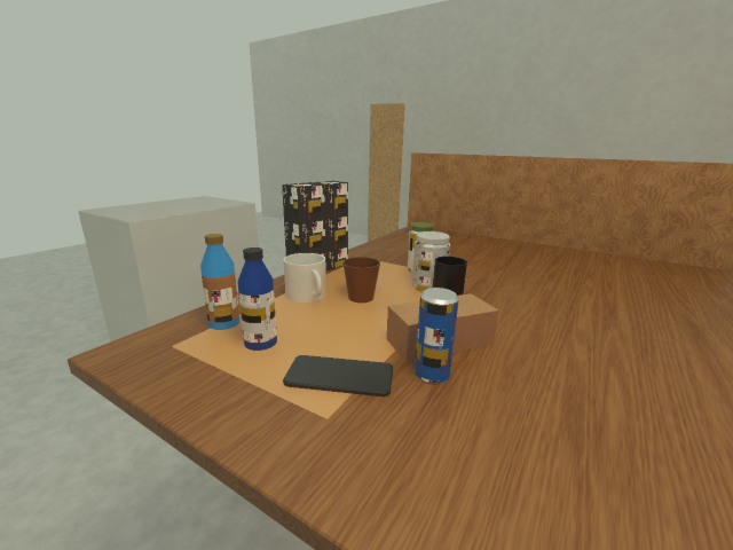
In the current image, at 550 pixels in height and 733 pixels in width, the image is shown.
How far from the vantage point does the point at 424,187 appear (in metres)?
1.497

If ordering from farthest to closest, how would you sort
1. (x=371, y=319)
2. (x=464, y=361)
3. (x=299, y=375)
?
1. (x=371, y=319)
2. (x=464, y=361)
3. (x=299, y=375)

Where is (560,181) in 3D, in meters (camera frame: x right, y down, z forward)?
(0.660, -0.317, 1.236)

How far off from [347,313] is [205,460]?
1.277 feet

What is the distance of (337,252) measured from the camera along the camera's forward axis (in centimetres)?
100.4

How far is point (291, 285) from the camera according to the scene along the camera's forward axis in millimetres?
786

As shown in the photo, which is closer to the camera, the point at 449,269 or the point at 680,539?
the point at 680,539

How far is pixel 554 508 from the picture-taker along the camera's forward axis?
35.3 cm

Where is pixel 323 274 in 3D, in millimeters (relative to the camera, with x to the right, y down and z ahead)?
(-95, -1, 802)

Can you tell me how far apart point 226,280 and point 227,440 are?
302 mm

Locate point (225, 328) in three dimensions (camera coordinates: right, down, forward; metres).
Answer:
(-0.261, 0.098, 0.671)

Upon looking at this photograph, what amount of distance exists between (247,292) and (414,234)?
0.509 m

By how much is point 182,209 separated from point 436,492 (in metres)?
1.888

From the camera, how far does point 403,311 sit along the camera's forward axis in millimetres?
606

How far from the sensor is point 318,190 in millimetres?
903

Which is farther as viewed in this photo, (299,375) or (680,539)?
(299,375)

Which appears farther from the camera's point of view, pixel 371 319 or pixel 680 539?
pixel 371 319

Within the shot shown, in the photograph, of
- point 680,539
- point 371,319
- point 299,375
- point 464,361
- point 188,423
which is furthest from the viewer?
point 371,319

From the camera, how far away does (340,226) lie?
0.989 metres

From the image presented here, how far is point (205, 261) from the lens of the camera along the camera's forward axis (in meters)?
0.633

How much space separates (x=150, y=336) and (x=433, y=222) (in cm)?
114.5

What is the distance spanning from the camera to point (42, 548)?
42.81 inches

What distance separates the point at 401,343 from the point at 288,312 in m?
0.270
